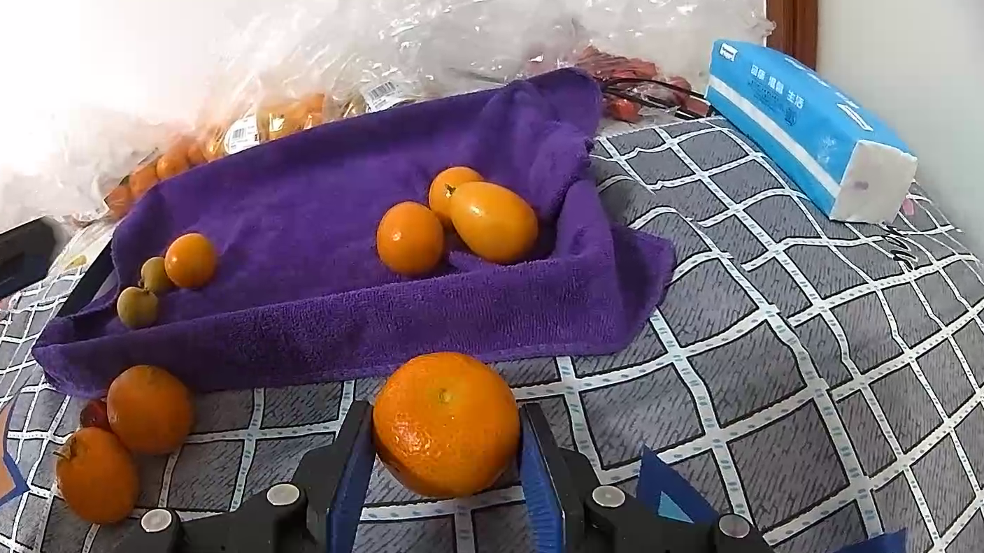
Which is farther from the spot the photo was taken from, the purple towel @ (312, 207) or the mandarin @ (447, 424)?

the purple towel

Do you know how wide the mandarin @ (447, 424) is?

around 37 mm

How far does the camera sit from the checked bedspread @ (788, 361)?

around 115 mm

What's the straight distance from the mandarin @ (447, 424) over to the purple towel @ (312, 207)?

around 219 mm

